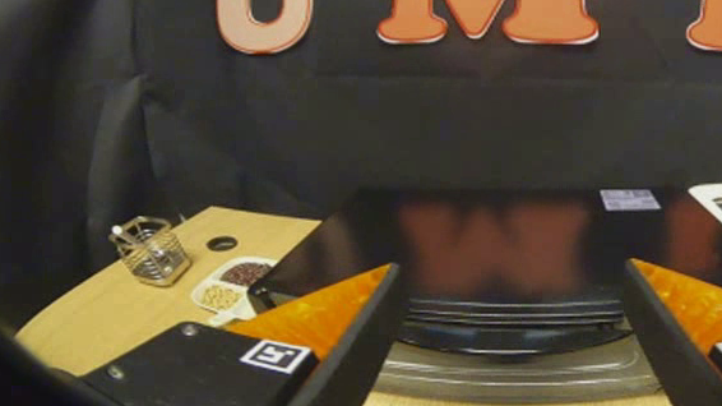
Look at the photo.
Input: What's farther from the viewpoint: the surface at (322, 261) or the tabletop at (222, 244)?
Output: the tabletop at (222, 244)
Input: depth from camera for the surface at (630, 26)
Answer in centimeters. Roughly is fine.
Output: 49cm
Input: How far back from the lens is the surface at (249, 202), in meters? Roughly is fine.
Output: 1.01m
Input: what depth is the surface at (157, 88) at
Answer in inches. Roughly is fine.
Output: 38in
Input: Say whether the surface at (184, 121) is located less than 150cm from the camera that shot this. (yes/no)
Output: yes
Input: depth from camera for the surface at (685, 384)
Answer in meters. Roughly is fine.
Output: 0.07m
